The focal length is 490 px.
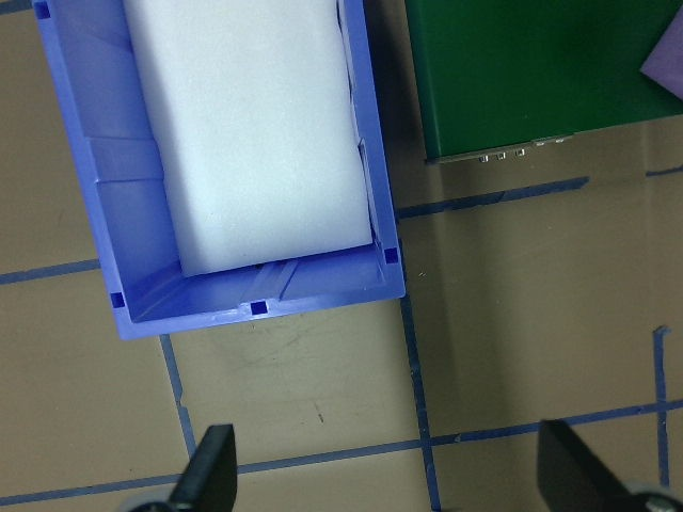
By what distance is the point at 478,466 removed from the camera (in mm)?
514

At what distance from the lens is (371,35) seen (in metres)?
0.432

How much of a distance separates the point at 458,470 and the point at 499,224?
0.261m

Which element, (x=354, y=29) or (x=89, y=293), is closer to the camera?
(x=354, y=29)

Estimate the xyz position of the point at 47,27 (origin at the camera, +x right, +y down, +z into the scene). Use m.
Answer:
(-0.187, -0.144, 0.309)

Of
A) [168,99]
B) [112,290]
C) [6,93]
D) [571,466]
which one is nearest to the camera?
[571,466]

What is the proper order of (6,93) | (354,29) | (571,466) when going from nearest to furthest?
(571,466) → (354,29) → (6,93)

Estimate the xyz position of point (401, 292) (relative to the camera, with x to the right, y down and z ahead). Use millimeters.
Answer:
(38, 24, 332)

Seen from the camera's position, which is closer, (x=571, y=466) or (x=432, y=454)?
(x=571, y=466)

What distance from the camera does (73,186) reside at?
1.526ft

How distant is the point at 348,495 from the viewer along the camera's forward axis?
52.5cm

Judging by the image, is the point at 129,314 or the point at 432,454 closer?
the point at 129,314

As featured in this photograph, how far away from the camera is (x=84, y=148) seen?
1.072 feet

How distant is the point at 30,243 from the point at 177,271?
0.555 ft

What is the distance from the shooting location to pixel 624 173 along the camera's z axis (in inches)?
17.74

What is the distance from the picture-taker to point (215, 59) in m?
0.407

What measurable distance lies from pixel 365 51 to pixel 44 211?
1.156ft

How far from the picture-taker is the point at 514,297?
477 millimetres

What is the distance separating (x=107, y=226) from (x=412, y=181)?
259 mm

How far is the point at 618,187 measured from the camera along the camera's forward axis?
453mm

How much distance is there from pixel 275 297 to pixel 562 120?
0.252 metres

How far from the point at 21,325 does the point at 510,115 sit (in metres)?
0.499

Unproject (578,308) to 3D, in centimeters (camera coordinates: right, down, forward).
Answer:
(22.6, 5.1, 47.8)
